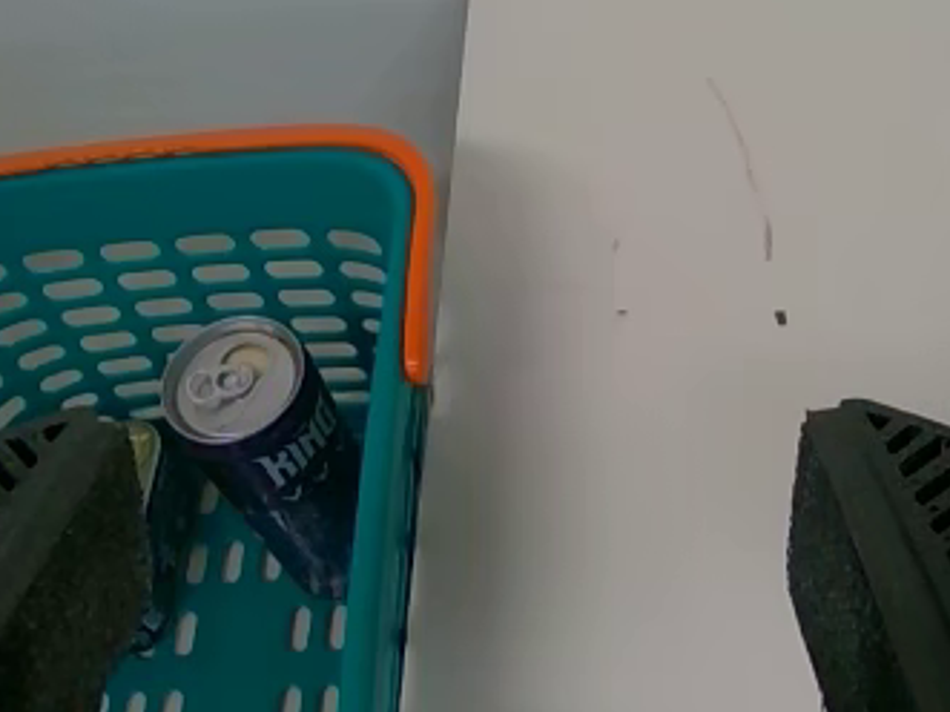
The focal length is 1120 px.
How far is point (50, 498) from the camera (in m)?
0.100
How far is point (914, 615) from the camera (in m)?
0.088
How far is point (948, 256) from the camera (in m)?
0.412
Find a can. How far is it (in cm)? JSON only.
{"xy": [245, 397], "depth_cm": 40.6}
